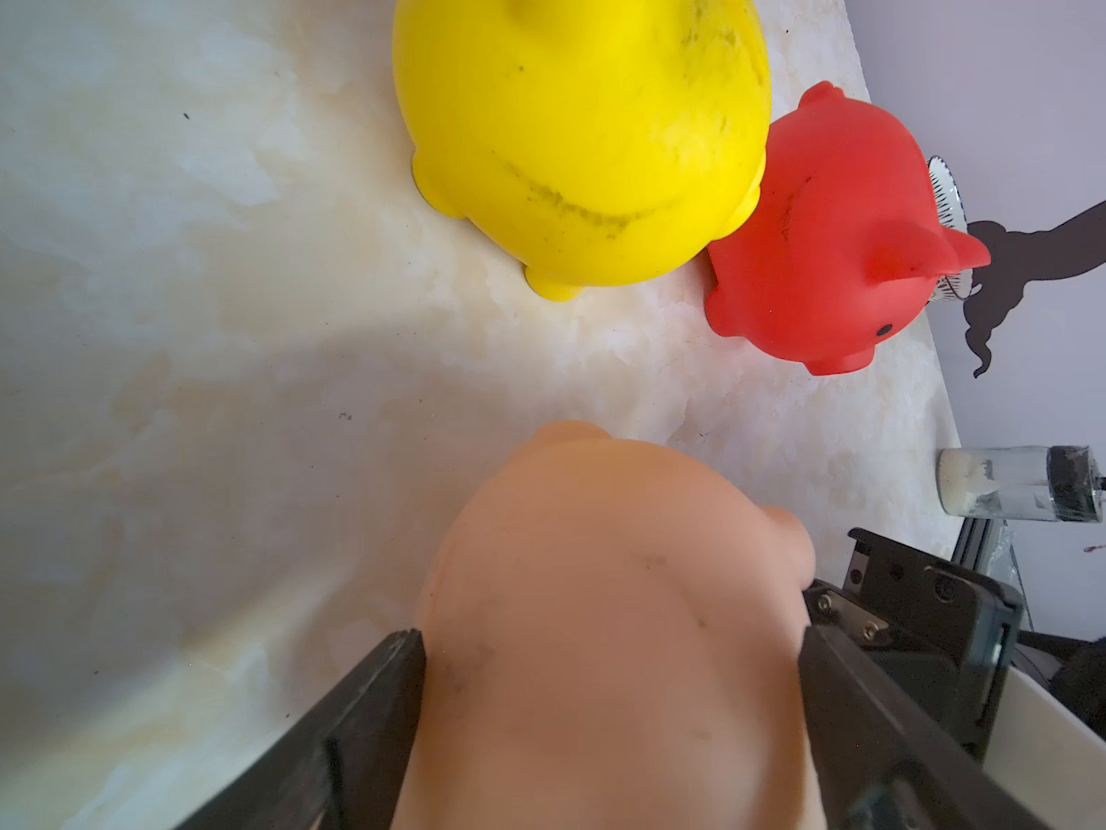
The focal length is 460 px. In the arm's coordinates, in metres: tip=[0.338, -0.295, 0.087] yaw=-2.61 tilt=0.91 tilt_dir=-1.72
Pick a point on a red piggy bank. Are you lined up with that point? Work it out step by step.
Red piggy bank: at (833, 263)
Spot straight below the gripper: (605, 660)
Error right in the picture ≈ 0.128 m
Error up in the picture ≈ 0.122 m
Picture right, in the arm's axes = (cos(yaw), sin(yaw)) = (cos(-2.61), sin(-2.61)) = (-0.862, -0.507)
Picture up, in the arm's axes = (-sin(yaw), cos(yaw)) = (0.507, -0.862)
Move = error right · picture right + error up · picture up = 0.128 · (-0.862, -0.507) + 0.122 · (0.507, -0.862) = (-0.048, -0.170) m
Target = tip + move = (0.338, -0.295) + (-0.048, -0.170) = (0.290, -0.465) m
Distance to move = √((-0.048)² + (-0.170)²) = 0.177 m
Lined up (within 0.02 m)? 0.177 ≥ 0.02, so no
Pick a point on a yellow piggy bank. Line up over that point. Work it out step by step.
Yellow piggy bank: at (589, 113)
Spot straight below the gripper: (605, 660)
Error right in the picture ≈ -0.009 m
Error up in the picture ≈ 0.112 m
Picture right, in the arm's axes = (cos(yaw), sin(yaw)) = (cos(-2.61), sin(-2.61)) = (-0.862, -0.507)
Picture up, in the arm's axes = (-sin(yaw), cos(yaw)) = (0.507, -0.862)
Move = error right · picture right + error up · picture up = -0.009 · (-0.862, -0.507) + 0.112 · (0.507, -0.862) = (0.065, -0.092) m
Target = tip + move = (0.338, -0.295) + (0.065, -0.092) = (0.403, -0.387) m
Distance to move = √(0.065² + (-0.092)²) = 0.113 m
Lined up already (within 0.02 m)? 0.113 ≥ 0.02, so no
